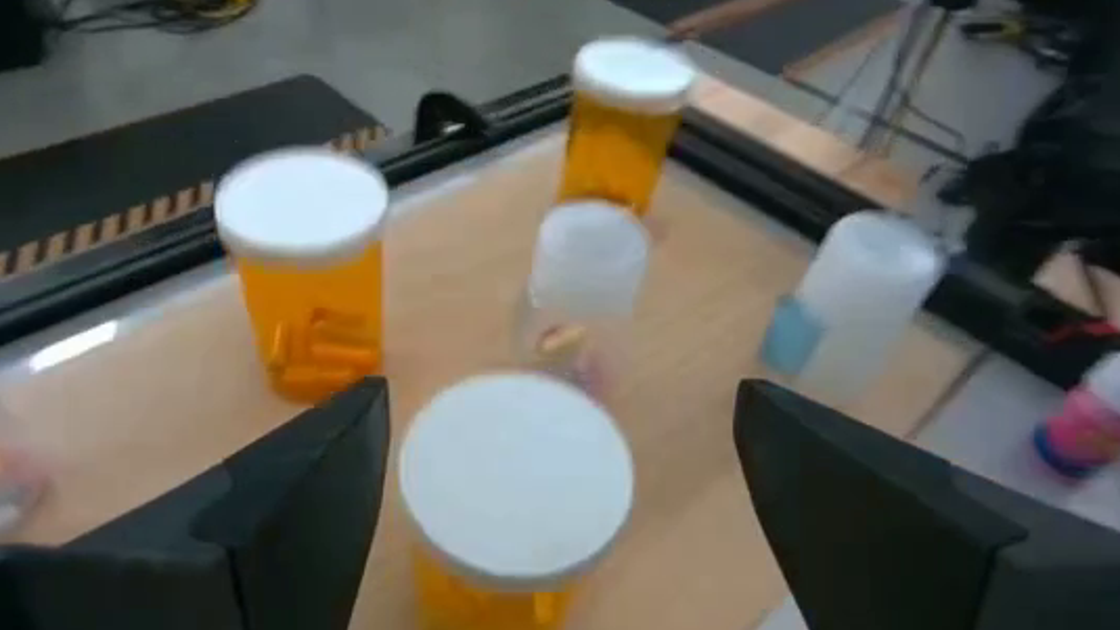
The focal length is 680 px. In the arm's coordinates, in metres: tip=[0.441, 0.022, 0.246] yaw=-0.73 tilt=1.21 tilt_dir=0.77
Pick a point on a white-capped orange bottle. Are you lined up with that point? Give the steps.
White-capped orange bottle: pixel (516, 482)
Where the gripper would land if lowered vertically: (537, 489)
Error right in the image ~ -0.003 m
Error up in the image ~ 0.001 m
Image right, in the arm's axes = (cos(yaw), sin(yaw)) = (cos(-0.73), sin(-0.73)) = (0.745, -0.667)
Image up, in the arm's axes = (-sin(yaw), cos(yaw)) = (0.667, 0.745)
Move = error right * image right + error up * image up = -0.003 * (0.745, -0.667) + 0.001 * (0.667, 0.745) = (-0.002, 0.003) m
Goal = tip + move = (0.441, 0.022) + (-0.002, 0.003) = (0.439, 0.025) m
Length of the move = sqrt((-0.002)**2 + 0.003**2) = 0.004 m
Lined up (within 0.02 m)? 0.004 < 0.02, so yes
